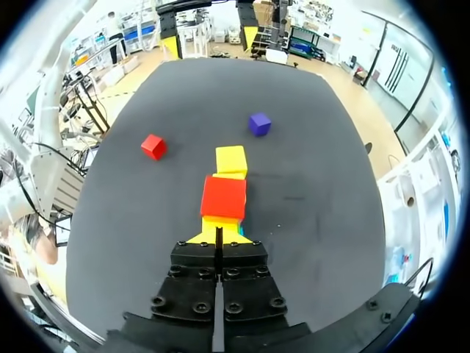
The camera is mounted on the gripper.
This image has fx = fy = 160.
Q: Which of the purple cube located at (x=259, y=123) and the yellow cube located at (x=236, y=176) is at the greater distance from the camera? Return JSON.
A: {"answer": "purple cube"}
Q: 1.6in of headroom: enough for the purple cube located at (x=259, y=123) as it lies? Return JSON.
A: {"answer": true}
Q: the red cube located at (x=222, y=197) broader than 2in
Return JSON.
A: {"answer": false}
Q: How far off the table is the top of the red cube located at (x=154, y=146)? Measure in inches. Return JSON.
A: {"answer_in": 1.2}
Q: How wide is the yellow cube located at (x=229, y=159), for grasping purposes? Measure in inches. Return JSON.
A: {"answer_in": 1.2}
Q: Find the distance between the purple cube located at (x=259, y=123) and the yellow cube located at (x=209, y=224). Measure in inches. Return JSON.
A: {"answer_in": 8.3}
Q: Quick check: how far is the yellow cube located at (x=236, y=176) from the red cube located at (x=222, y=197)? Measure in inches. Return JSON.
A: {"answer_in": 1.8}
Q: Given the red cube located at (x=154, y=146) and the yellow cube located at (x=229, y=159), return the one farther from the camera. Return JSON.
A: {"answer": "red cube"}
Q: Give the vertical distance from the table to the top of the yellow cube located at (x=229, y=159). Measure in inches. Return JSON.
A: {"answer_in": 3.5}
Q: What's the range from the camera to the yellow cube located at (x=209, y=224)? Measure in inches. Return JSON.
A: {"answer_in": 4.4}
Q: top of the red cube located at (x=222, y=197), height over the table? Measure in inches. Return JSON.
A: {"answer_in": 4.6}
